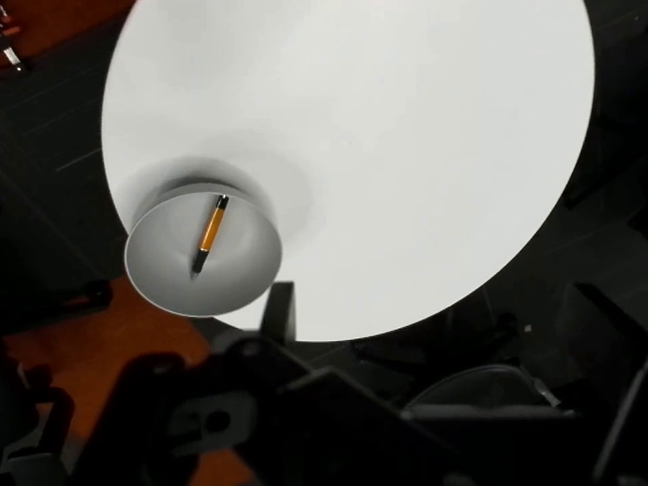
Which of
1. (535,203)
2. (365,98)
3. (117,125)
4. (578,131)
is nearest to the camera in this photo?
(117,125)

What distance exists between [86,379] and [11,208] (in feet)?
2.325

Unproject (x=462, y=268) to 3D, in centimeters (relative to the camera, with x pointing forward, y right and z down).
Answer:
(76.3, 21.5, 3.9)

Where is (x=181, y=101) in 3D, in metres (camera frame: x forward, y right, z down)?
(0.518, -0.147, -0.147)

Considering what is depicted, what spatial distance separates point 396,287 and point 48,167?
966mm

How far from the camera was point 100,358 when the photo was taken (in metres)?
1.678

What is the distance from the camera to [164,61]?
491 millimetres

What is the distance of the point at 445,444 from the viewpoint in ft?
0.253

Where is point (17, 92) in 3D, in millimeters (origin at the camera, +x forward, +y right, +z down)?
(1134, -690, -339)

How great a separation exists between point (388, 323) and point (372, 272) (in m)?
0.119

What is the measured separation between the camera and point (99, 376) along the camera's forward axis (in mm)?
1724

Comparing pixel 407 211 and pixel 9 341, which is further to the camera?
pixel 9 341

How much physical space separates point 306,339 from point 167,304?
0.845ft

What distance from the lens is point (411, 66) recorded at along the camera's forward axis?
55.5 centimetres

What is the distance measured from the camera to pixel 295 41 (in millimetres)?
512

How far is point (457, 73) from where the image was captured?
0.573 m

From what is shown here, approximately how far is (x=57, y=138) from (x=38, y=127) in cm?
4.6

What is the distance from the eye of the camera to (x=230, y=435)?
4.57 inches

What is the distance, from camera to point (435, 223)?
27.45 inches

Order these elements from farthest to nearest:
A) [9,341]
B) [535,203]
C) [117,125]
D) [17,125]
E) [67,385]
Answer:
[67,385] > [9,341] > [17,125] > [535,203] > [117,125]

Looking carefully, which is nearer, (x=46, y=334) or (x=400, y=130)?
(x=400, y=130)

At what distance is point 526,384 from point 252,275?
1.295 metres

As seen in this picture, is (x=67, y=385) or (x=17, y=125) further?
(x=67, y=385)
